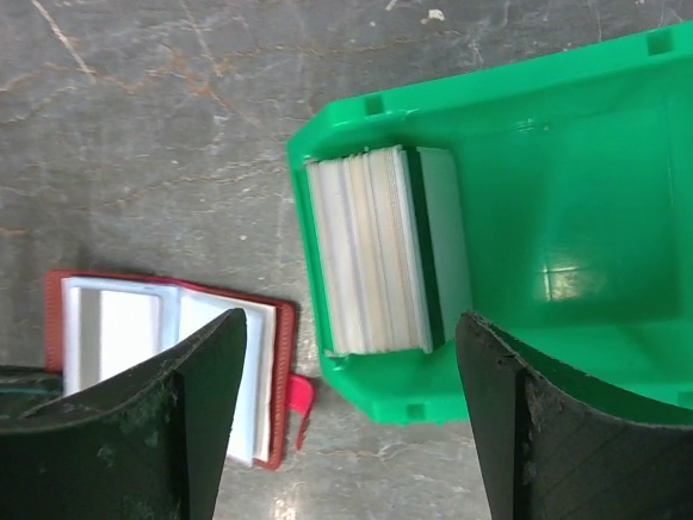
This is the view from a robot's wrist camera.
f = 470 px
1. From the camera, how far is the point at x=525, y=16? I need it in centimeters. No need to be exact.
It's roughly 22 cm from the lens.
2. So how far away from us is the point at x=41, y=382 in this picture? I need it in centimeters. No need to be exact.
Around 28 cm.
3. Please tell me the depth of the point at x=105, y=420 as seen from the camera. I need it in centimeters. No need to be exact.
Maybe 7 cm.
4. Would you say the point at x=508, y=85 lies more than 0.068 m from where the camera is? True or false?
true
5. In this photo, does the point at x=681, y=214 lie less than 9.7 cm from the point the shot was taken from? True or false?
false
